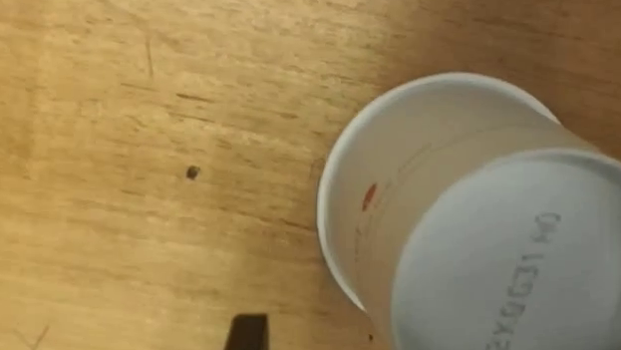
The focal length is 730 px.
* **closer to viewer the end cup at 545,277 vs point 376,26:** the end cup at 545,277
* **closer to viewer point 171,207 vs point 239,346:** point 239,346
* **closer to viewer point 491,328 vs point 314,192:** point 491,328
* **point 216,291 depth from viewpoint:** 249 millimeters
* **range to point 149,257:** 248 millimeters
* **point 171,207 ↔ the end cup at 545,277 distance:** 138 millimeters
